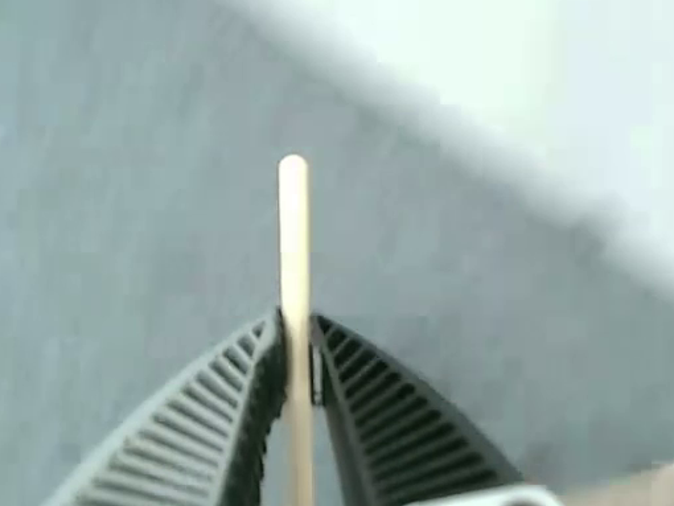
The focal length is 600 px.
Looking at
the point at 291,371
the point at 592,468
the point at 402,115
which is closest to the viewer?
the point at 291,371

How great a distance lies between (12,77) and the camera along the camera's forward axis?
1.276 feet

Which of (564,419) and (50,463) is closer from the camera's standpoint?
(50,463)

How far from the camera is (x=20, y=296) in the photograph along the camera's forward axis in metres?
0.32

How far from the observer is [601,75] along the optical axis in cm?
37.1

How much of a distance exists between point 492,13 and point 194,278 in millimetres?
248

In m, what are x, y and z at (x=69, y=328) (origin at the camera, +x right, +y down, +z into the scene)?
(-0.141, 0.040, 0.319)

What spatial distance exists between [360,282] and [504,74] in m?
0.18

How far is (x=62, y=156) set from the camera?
36.9cm

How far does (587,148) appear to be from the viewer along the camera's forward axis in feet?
1.36

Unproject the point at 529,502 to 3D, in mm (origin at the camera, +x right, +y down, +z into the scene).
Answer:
(24, 31, 75)

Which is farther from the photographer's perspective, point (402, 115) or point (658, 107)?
point (402, 115)

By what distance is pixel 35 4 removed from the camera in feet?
1.38

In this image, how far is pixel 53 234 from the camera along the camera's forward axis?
344 millimetres

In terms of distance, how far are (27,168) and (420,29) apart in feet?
0.89

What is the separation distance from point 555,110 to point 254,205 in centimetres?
21.5

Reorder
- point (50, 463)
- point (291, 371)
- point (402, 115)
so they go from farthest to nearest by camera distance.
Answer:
point (402, 115)
point (50, 463)
point (291, 371)

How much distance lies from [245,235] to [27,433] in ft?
0.51

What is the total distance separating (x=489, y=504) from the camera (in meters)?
0.07

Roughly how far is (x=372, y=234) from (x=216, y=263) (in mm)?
100

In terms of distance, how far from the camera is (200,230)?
0.36 metres

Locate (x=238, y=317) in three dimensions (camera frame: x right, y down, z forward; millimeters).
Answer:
(-56, 37, 342)

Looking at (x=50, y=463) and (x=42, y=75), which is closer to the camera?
(x=50, y=463)
